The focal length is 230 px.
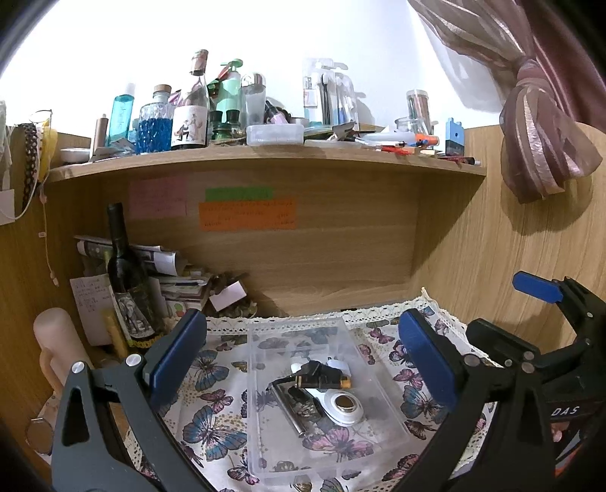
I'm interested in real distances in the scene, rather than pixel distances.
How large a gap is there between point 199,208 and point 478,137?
1.895 feet

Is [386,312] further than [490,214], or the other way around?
[386,312]

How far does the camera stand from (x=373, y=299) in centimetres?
58.3

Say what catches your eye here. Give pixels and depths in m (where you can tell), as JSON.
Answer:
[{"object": "metal cylinder", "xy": [289, 408], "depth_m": 0.259}, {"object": "white tape roll", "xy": [342, 405], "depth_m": 0.239}, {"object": "clear plastic box", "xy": [264, 446]}, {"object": "dark wine bottle", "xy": [126, 280], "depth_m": 0.277}, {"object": "wooden shelf", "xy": [263, 156], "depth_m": 0.248}, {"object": "pink roller", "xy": [57, 340]}]

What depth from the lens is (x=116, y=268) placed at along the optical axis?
270 mm

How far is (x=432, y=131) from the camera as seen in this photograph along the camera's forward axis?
40.7 centimetres

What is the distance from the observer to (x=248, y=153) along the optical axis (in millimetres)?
243

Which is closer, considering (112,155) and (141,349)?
(112,155)

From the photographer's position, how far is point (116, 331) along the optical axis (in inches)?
11.98

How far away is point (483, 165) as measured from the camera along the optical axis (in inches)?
12.41

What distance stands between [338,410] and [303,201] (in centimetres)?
39.3

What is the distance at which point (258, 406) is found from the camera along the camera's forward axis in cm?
26.9

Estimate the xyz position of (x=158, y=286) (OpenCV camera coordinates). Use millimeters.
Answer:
(-247, 71, 341)

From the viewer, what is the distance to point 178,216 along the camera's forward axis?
0.443 metres

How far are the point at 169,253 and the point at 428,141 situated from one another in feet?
1.544

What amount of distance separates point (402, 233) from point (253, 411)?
50.4cm

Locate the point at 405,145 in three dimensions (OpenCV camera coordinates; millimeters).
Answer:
(147, -142, 289)

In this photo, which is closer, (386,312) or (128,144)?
(128,144)
